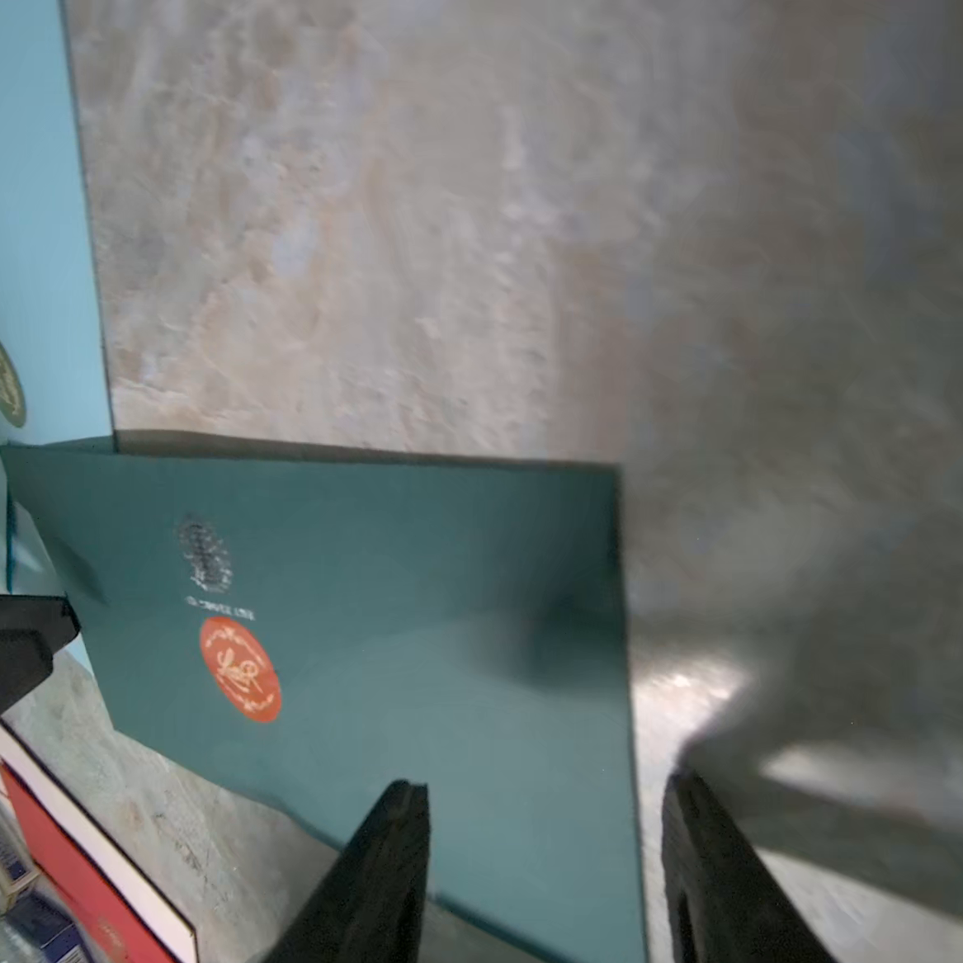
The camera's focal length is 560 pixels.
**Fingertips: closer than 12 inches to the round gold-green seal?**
yep

